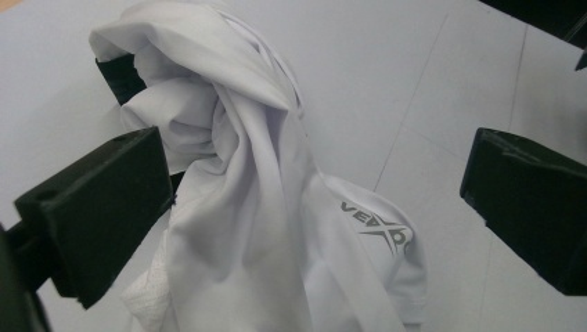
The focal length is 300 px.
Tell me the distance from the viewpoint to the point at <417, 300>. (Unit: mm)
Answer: 179
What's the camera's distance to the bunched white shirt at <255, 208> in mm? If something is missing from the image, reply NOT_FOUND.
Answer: 132
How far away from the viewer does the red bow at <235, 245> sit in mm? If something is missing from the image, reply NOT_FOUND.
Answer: NOT_FOUND
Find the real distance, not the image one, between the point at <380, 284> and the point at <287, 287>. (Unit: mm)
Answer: 42
